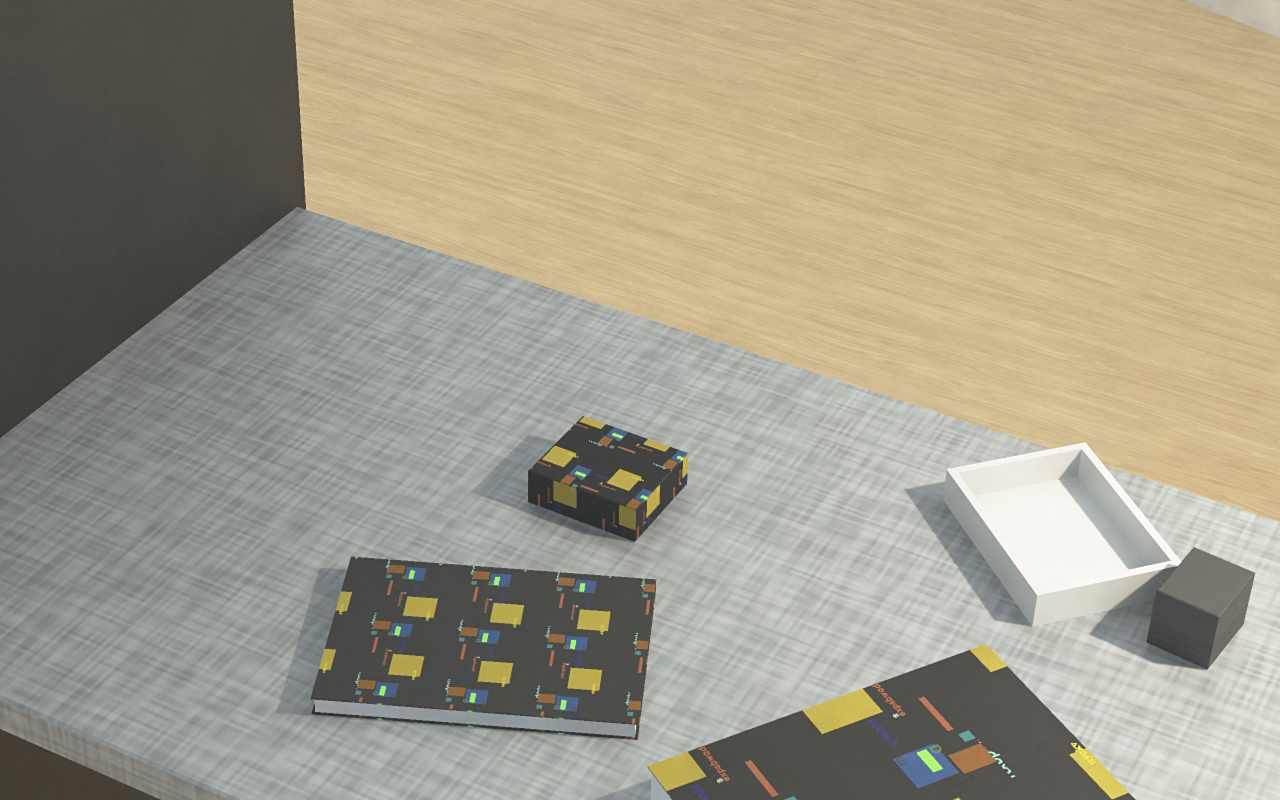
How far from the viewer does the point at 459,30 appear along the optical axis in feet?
13.47

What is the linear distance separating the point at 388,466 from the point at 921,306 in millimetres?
1866

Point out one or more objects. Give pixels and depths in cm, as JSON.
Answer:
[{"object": "book", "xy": [488, 648], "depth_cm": 151.7}, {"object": "tray", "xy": [1059, 533], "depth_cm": 164.2}]

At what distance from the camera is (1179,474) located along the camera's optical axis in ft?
10.33

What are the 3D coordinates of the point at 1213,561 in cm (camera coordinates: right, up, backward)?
(36.8, -10.4, -155.6)

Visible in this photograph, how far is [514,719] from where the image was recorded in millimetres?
1474

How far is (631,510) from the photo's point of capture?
1613 millimetres

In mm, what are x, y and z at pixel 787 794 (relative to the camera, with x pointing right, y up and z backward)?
(85, -227, -1394)

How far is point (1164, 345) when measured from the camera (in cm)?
339.0

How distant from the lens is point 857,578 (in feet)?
5.26

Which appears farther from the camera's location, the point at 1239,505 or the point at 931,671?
the point at 1239,505

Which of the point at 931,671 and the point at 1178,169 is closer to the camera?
the point at 931,671

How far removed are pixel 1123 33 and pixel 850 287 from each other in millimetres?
972

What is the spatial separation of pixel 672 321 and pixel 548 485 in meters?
1.78

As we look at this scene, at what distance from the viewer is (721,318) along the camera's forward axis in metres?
3.42

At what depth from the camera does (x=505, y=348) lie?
5.933 feet

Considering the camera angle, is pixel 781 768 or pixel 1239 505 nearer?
pixel 781 768

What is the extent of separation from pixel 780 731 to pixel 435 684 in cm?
21.6
